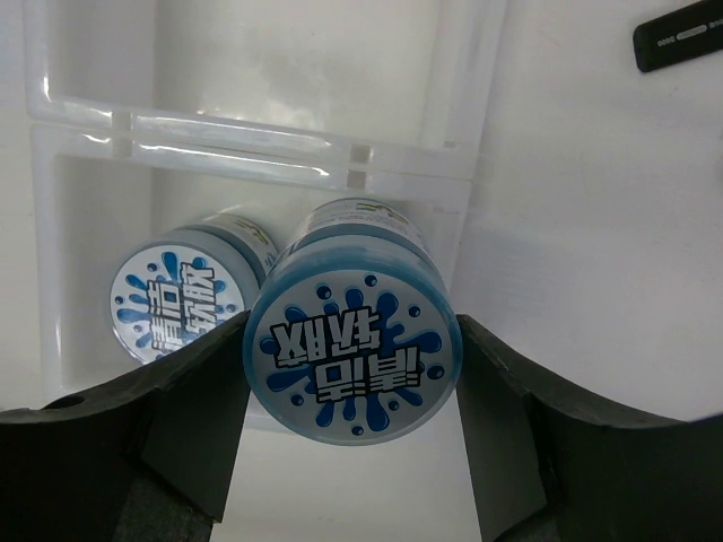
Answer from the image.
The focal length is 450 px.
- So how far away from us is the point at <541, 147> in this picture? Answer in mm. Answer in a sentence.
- The estimated depth of the point at <541, 147> from the camera is 242mm.
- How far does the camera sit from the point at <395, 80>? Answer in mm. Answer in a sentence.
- The distance from the camera to the point at <395, 80> is 230mm.
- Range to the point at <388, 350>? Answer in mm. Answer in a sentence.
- In camera coordinates, the point at <388, 350> has a depth of 124mm.
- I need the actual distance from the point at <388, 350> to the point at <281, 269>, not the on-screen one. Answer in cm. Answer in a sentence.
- The actual distance between the point at <388, 350> and the point at <281, 269> is close to 3.7cm.
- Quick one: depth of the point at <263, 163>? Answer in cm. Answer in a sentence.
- In this image, the depth of the point at <263, 163> is roughly 16.6cm.
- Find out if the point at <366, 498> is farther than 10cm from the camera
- yes
